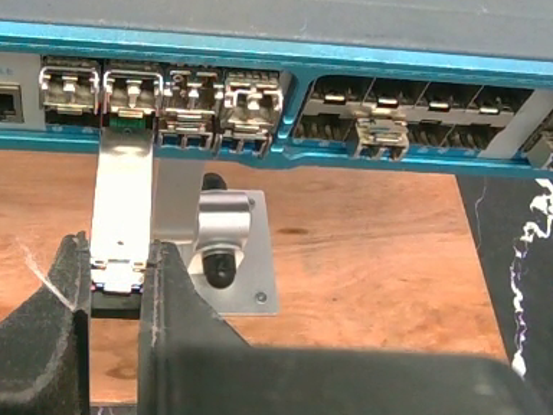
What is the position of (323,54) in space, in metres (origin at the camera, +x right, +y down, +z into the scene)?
(0.010, -0.036, 0.147)

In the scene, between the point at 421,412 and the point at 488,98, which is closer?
the point at 421,412

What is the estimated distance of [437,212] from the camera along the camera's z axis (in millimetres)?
537

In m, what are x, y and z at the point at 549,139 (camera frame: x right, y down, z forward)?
(0.073, -0.019, 0.185)

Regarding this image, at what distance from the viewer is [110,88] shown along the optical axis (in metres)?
0.14

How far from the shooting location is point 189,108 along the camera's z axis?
0.486 feet

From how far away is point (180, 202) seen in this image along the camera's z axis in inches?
14.79

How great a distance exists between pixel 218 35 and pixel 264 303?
0.33 m

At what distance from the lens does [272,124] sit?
153 mm

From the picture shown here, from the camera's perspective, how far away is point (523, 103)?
176 mm

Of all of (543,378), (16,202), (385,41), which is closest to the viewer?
(385,41)

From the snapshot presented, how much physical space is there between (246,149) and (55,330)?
91 millimetres

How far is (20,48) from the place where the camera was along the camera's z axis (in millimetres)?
130

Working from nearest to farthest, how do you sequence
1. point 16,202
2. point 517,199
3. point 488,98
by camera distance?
point 488,98 → point 16,202 → point 517,199

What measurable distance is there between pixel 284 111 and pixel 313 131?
1.7 cm

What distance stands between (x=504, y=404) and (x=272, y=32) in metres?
0.12

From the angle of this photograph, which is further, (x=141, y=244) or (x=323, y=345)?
(x=323, y=345)

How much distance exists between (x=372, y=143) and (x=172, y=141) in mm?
52

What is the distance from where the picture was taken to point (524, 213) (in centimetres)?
57.6

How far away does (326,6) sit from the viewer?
0.16 meters

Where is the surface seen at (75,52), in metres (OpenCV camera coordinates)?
(-0.045, -0.035, 0.133)

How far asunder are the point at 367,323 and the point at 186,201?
0.576 feet

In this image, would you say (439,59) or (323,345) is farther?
(323,345)
